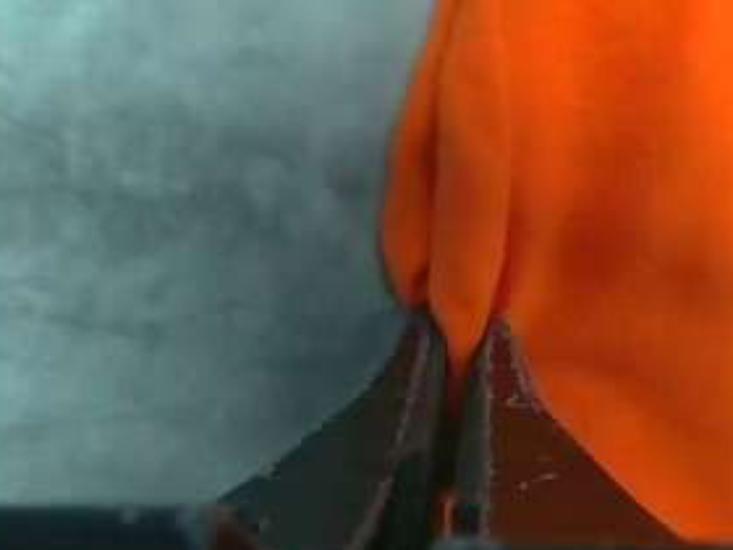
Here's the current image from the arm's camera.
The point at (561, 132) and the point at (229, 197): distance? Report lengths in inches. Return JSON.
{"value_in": 1.9}

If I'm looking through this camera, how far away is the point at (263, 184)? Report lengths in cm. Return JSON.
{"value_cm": 14.3}

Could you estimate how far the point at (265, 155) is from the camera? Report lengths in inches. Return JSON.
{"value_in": 5.6}

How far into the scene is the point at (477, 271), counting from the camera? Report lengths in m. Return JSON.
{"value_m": 0.145}

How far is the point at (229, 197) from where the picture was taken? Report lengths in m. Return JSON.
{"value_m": 0.142}

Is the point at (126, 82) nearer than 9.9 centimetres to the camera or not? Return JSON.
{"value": false}

